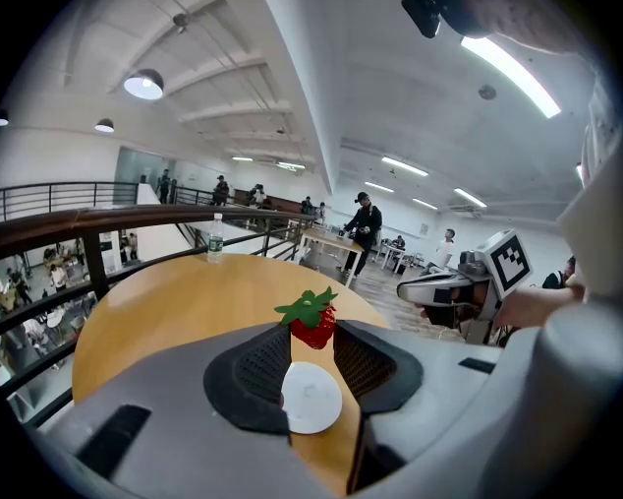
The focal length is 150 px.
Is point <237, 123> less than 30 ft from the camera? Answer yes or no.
Yes.

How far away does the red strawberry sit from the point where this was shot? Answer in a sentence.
It's about 0.3 ft away.

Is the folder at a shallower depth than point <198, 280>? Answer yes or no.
I don't see the folder anywhere in the frame.

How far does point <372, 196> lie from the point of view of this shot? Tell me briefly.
18.4 ft or so.

